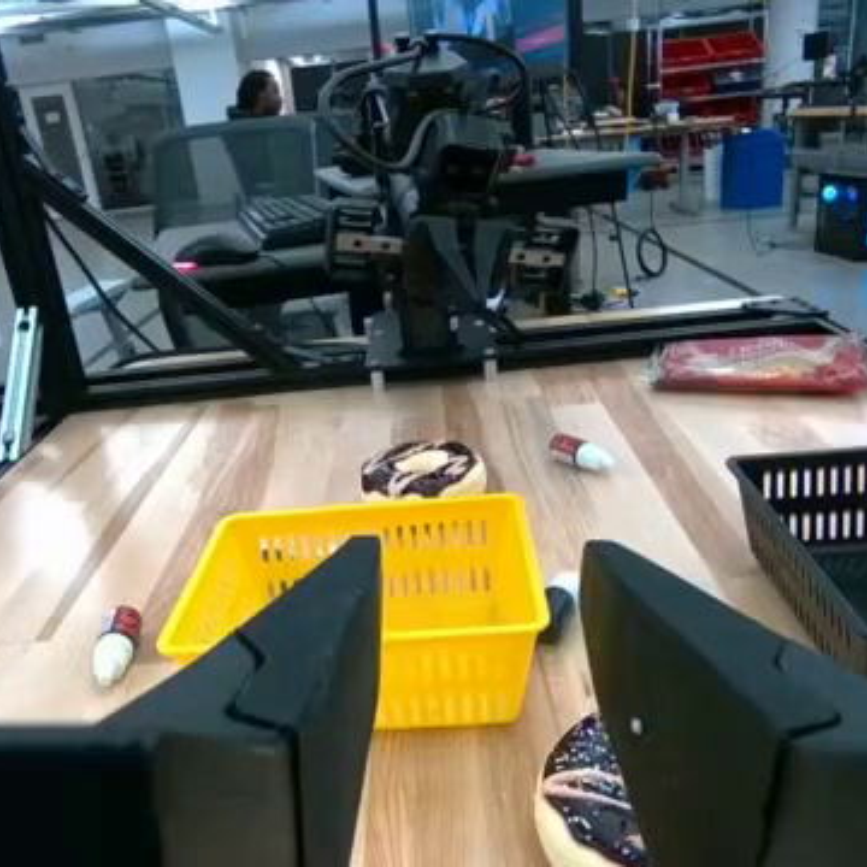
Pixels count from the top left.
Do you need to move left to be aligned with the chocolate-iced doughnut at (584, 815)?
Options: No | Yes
No
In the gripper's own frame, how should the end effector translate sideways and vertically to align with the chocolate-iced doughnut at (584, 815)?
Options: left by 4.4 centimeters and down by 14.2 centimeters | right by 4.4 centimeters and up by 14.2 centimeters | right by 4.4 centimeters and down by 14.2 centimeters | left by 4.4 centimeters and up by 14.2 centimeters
right by 4.4 centimeters and down by 14.2 centimeters
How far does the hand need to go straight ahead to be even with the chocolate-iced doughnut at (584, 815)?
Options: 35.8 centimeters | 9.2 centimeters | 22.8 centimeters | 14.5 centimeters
9.2 centimeters
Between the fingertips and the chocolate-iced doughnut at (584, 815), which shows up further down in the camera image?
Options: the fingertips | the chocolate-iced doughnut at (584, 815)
the chocolate-iced doughnut at (584, 815)
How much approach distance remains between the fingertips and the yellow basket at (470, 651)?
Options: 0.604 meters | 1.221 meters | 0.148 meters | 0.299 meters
0.148 meters
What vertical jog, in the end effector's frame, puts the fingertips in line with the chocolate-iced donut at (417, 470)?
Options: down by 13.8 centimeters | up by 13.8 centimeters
down by 13.8 centimeters
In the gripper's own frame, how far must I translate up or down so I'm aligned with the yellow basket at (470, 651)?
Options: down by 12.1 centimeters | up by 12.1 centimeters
down by 12.1 centimeters
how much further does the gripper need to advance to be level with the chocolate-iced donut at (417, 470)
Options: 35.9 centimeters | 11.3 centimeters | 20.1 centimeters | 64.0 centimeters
35.9 centimeters
